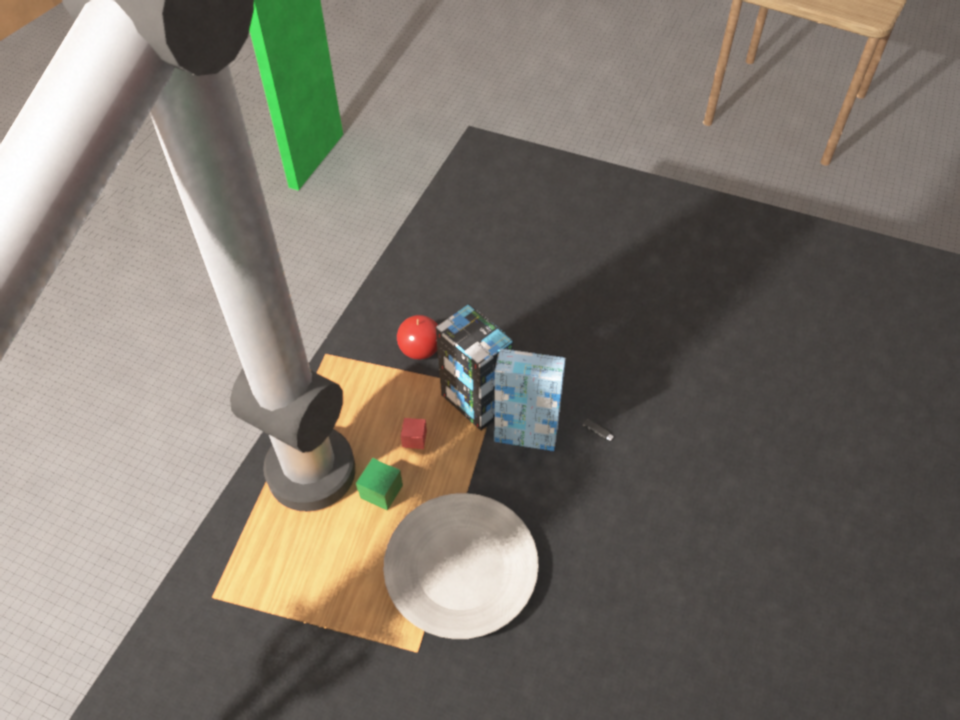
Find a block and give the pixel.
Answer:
(413,433)

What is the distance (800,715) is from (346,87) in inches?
95.88

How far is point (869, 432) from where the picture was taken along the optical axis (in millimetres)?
1270

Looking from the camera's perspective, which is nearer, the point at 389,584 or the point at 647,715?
the point at 647,715

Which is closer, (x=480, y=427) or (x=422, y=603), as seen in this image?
(x=422, y=603)

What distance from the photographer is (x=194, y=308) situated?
2.318 m

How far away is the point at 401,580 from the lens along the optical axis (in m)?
1.125

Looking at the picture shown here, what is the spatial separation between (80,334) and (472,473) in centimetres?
148.2

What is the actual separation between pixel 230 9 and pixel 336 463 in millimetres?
685

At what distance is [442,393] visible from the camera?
130.6 cm

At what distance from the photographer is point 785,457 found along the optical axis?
1.247 meters

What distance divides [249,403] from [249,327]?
0.167 metres

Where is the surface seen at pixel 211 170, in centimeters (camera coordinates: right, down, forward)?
(-23.3, -16.5, 75.1)

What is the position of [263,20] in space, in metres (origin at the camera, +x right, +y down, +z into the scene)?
(-0.540, -0.847, 2.159)

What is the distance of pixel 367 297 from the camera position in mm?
1438

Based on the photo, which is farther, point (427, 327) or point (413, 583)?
point (427, 327)

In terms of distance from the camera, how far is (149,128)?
9.105ft

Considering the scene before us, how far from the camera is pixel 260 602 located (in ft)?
3.686

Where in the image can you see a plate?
[460,566]
